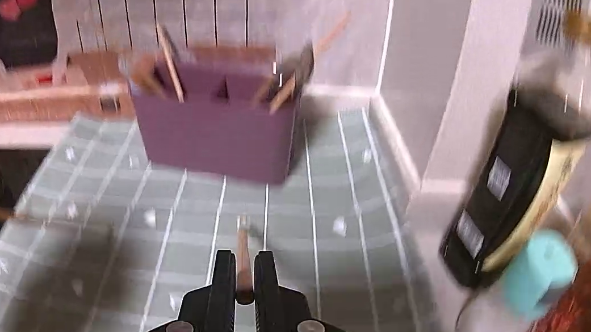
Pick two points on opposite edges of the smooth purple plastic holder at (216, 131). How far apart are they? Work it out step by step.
Real span ≈ 12.6 cm
Edge pixels: (203, 171), (220, 67)
Span in pixels = √((220 - 203)² + (171 - 67)²) = 105 px
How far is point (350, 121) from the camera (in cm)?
46.2
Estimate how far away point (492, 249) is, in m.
0.24
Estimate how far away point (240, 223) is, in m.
0.35
